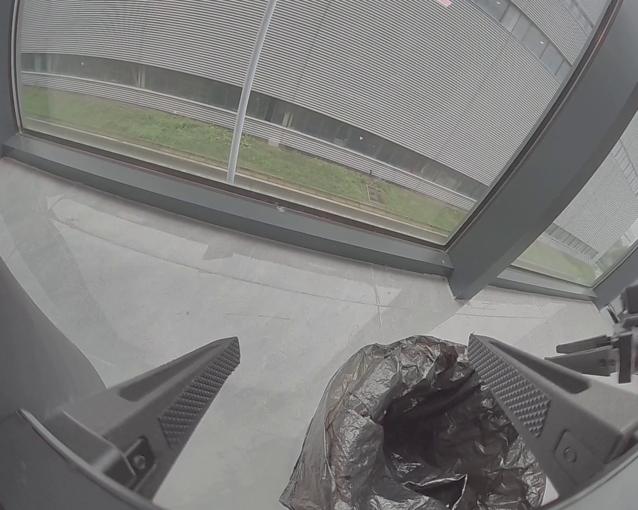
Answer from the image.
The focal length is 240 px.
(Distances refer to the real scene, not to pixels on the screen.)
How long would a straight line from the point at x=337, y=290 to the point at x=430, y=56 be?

around 518mm

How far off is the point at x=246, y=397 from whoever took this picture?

around 347mm

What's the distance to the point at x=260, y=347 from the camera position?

around 405mm

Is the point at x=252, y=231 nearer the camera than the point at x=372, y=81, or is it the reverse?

the point at x=372, y=81

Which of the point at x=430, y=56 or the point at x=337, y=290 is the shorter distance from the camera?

the point at x=430, y=56

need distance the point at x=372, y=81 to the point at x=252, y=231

around 407mm

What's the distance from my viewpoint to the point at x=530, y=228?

around 428mm

